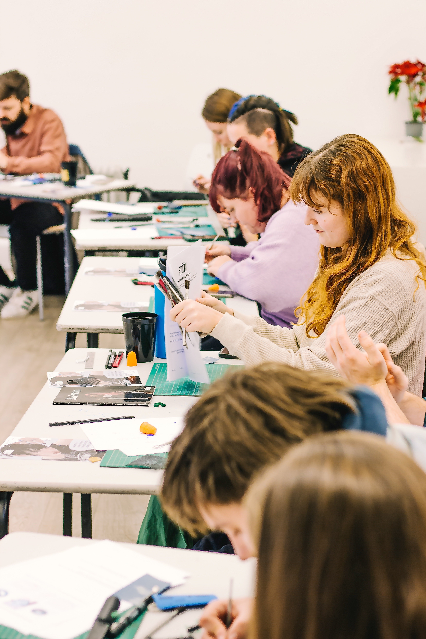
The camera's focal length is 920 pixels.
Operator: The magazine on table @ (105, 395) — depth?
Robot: ~76.4 in
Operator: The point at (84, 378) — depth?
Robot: ~79.7 in
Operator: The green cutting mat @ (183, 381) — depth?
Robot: ~80.2 in
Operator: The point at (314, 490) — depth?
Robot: ~41.5 in
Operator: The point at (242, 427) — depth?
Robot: ~48.3 in
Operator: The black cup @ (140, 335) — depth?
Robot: ~83.1 in
